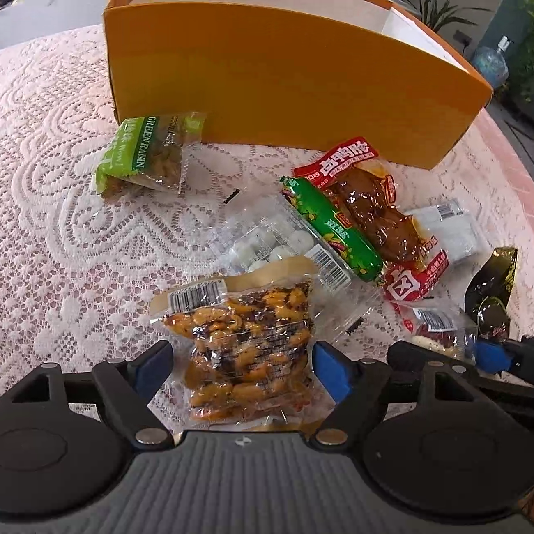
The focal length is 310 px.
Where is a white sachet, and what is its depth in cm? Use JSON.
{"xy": [451, 232], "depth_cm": 20.5}
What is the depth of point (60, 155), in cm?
20.3
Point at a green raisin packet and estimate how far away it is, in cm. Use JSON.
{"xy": [143, 154], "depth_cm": 16.1}
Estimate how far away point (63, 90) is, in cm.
23.9
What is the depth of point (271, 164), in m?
0.221
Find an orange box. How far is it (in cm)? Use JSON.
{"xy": [283, 82], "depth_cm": 17.1}
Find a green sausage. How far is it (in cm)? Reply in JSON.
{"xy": [332, 228], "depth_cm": 18.0}
